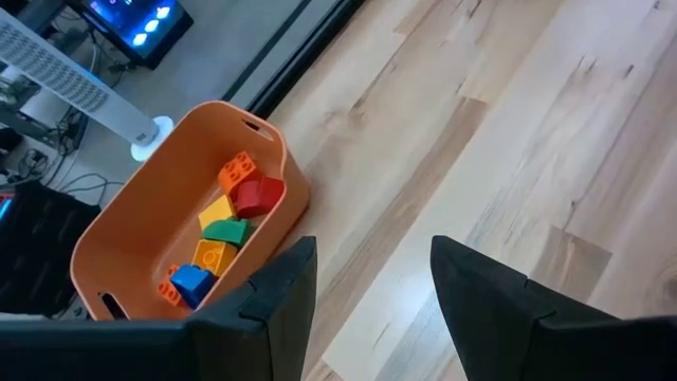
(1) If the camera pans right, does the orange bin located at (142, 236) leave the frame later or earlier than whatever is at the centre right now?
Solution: earlier
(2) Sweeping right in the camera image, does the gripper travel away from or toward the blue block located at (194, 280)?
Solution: away from
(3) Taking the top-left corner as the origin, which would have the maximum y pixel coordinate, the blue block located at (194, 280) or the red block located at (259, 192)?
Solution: the blue block
